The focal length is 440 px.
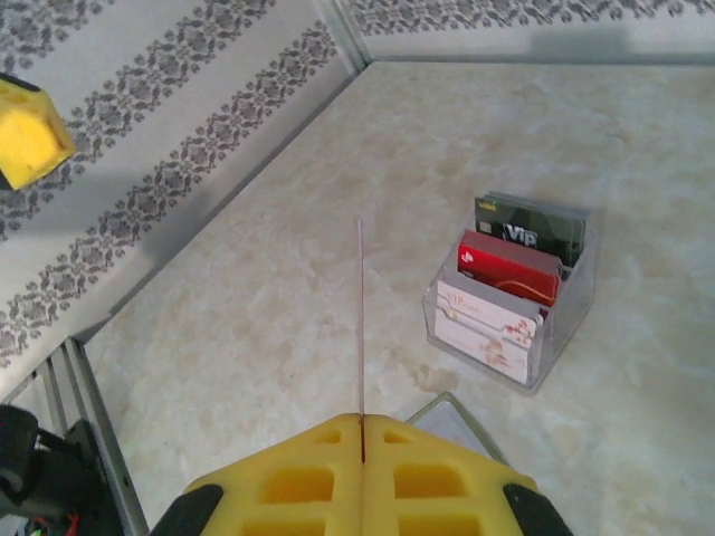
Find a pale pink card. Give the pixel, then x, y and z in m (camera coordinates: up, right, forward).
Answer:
[486, 318], at (-0.035, 0.099, 0.338)

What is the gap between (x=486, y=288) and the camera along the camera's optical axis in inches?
13.41

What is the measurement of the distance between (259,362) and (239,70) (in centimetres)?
52.6

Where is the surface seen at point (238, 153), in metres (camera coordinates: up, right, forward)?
(0.217, -0.217, 0.797)

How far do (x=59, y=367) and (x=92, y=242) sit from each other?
200mm

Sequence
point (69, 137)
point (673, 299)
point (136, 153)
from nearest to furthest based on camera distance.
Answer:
point (69, 137), point (673, 299), point (136, 153)

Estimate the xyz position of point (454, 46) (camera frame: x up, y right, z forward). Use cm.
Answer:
(35.6, 15.2, 68.7)

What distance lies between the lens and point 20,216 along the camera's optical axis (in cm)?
62.5

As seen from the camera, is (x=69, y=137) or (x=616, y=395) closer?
(x=69, y=137)

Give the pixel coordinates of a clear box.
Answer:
(566, 307)

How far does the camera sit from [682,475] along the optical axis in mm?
261

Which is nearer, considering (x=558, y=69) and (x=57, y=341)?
(x=558, y=69)

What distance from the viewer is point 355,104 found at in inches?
29.54

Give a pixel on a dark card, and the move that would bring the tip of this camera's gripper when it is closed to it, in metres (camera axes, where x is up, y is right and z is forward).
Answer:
(531, 231), offset (0.067, 0.134, 0.248)

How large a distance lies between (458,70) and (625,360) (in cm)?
50.9

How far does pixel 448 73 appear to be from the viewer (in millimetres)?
671

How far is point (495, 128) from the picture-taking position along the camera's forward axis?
53.7 centimetres

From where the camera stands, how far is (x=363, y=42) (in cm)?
83.2

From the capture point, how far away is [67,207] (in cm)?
65.8

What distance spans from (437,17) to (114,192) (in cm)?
57.4
